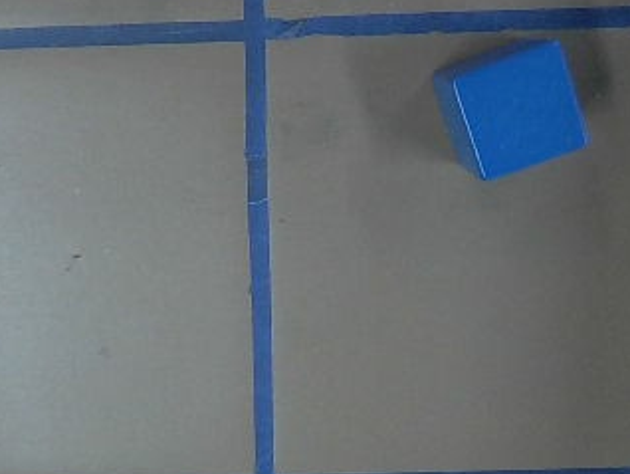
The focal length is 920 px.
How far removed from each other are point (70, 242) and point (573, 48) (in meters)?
0.266

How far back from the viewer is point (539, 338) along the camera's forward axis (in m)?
0.488

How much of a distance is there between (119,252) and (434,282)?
162 millimetres

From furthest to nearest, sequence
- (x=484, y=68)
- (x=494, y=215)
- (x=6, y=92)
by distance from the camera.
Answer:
(x=494, y=215) → (x=6, y=92) → (x=484, y=68)

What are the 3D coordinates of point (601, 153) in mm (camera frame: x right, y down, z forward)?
(141, -41, 468)

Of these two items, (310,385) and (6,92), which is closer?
(6,92)

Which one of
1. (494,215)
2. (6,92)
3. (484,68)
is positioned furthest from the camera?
(494,215)

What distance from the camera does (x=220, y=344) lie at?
0.479 metres

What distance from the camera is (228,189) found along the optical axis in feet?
1.512

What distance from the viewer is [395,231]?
471 mm

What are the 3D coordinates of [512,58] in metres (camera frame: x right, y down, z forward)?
(0.085, -0.077, 0.406)

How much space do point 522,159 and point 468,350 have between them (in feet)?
0.391

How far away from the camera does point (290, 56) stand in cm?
44.8

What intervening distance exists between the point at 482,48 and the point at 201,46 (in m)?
0.136

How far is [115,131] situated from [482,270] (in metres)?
0.198

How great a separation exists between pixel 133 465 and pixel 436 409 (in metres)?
0.165

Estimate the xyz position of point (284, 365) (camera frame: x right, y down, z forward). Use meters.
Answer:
(-0.016, 0.068, 0.483)

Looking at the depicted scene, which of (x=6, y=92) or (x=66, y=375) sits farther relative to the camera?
(x=66, y=375)

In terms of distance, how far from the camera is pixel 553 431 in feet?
1.642

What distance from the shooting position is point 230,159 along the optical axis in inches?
18.01

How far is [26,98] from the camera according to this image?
0.444 m

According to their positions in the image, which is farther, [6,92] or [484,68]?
[6,92]

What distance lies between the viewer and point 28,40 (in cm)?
43.8
